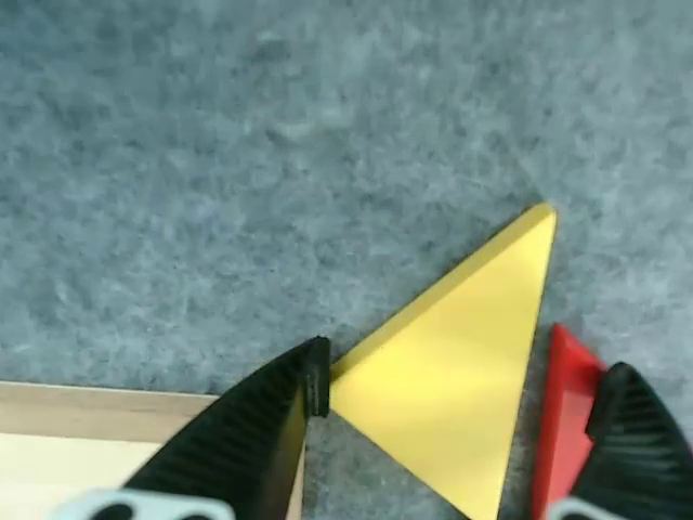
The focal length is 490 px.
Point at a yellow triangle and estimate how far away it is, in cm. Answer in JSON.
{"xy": [429, 387], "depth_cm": 11.7}
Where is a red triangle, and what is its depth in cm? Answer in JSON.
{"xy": [576, 371], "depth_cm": 11.6}
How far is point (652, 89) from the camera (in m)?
0.097
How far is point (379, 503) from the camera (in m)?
0.147
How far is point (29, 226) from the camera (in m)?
0.111
